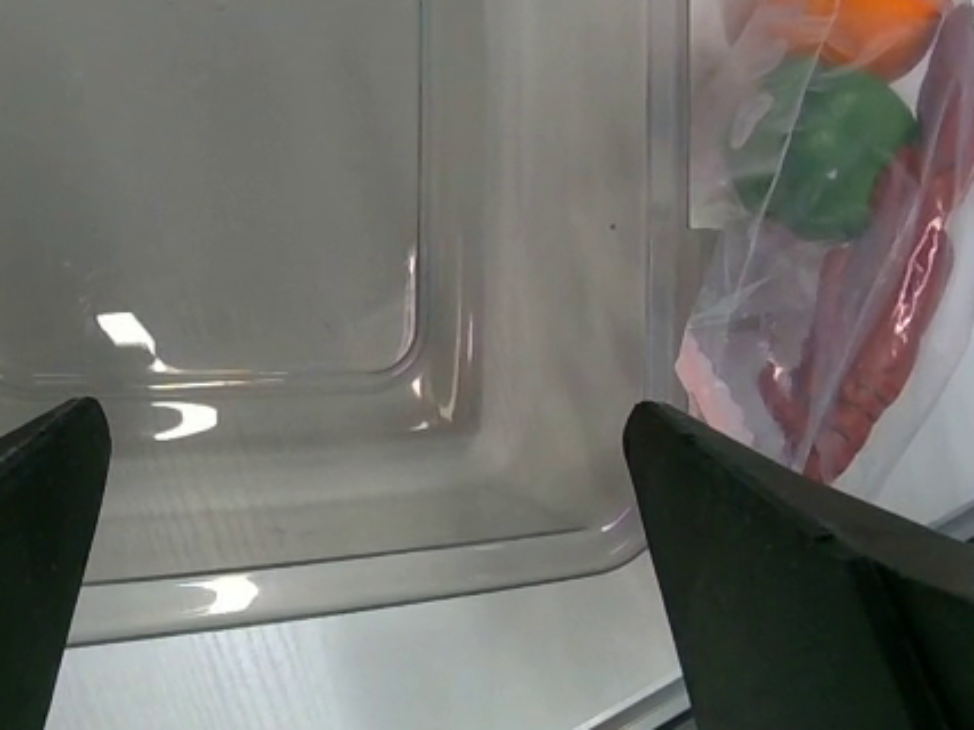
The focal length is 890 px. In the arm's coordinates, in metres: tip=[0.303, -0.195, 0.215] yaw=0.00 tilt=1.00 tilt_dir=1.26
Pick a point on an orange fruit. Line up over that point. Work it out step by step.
Orange fruit: pixel (865, 1)
Going straight down, the gripper lands at: (145, 390)
Gap right in the picture ≈ 0.302 m
Gap up in the picture ≈ 0.177 m
Picture right, in the arm's axes = (cos(yaw), sin(yaw)) = (cos(0.00), sin(0.00)) = (1.000, 0.000)
Picture up, in the arm's axes = (-sin(yaw), cos(yaw)) = (0.000, 1.000)
Move = gap right * picture right + gap up * picture up = 0.302 * (1.000, 0.000) + 0.177 * (0.000, 1.000) = (0.302, 0.177) m
New position = tip + move = (0.303, -0.195) + (0.302, 0.177) = (0.605, -0.018) m
Distance to move = sqrt(0.302^2 + 0.177^2) = 0.350 m
Lined up already (within 0.02 m)? 0.350 >= 0.02, so no
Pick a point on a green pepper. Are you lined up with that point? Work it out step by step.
Green pepper: pixel (820, 144)
Going straight down, the gripper lands at: (145, 390)
Gap right in the picture ≈ 0.267 m
Gap up in the picture ≈ 0.106 m
Picture right, in the arm's axes = (cos(yaw), sin(yaw)) = (cos(0.00), sin(0.00)) = (1.000, 0.000)
Picture up, in the arm's axes = (-sin(yaw), cos(yaw)) = (0.000, 1.000)
Move = gap right * picture right + gap up * picture up = 0.267 * (1.000, 0.000) + 0.106 * (0.000, 1.000) = (0.267, 0.106) m
New position = tip + move = (0.303, -0.195) + (0.267, 0.106) = (0.570, -0.089) m
Distance to move = sqrt(0.267^2 + 0.106^2) = 0.287 m
Lined up (within 0.02 m)? 0.287 >= 0.02, so no
